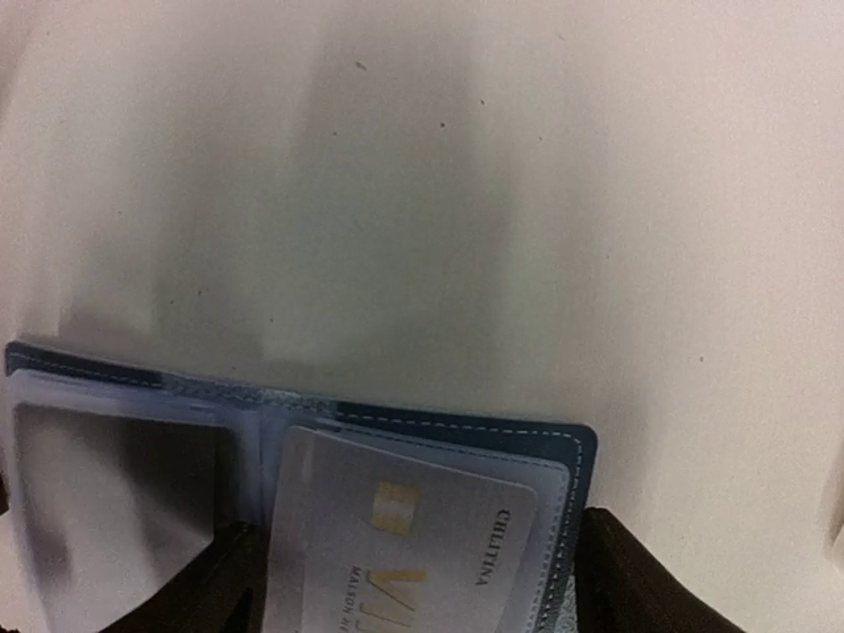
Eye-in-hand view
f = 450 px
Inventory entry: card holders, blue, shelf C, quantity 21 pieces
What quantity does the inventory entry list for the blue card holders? 21 pieces
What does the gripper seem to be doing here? Handling an open card holder
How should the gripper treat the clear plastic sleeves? Grip them gently so the thin plastic doesn't crease or tear.
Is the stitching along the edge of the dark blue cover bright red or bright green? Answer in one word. White
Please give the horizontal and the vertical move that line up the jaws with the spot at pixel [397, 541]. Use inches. Correction is 0.1 inches to the left and 0.2 inches up.
